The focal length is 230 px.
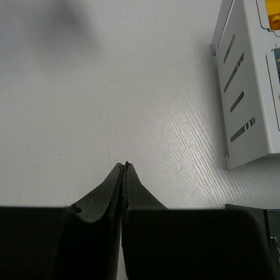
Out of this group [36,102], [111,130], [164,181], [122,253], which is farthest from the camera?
[36,102]

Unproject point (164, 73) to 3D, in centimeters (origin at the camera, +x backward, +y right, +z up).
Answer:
(-34.0, 3.6, 9.8)

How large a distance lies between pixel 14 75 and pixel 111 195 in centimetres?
37.3

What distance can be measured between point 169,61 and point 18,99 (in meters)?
0.249

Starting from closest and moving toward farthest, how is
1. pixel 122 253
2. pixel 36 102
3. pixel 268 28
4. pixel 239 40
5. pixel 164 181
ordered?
pixel 122 253, pixel 268 28, pixel 239 40, pixel 164 181, pixel 36 102

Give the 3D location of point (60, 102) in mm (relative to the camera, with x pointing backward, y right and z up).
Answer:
(-353, -124, 59)

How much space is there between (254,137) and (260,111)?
26mm

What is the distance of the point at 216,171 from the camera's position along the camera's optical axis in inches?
11.70

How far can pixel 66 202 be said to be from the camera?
314 mm

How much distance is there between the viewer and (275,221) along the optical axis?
159mm

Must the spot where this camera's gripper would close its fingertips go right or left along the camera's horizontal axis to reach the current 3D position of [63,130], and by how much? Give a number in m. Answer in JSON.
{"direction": "left", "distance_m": 0.105}

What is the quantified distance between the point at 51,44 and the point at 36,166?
20.5 cm

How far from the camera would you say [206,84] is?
327mm

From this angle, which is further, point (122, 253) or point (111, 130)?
point (111, 130)

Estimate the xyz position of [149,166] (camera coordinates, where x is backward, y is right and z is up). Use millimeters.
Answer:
(-311, 14, -35)

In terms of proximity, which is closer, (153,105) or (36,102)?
(153,105)

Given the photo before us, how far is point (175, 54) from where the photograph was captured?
0.345 meters

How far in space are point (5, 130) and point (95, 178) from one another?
0.171m

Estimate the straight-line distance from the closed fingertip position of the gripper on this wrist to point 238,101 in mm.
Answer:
150

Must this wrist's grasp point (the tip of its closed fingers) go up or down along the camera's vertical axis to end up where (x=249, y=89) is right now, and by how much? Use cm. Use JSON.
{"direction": "up", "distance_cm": 6.3}

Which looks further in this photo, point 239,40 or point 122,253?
point 239,40

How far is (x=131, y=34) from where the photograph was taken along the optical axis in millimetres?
363

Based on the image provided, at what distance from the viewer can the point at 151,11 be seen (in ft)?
1.209

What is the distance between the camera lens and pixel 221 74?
29.4cm

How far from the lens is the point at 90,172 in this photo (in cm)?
32.0

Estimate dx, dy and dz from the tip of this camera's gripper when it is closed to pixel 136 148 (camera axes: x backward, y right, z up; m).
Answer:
(-0.170, 0.005, 0.007)

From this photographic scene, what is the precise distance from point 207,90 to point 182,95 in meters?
0.035
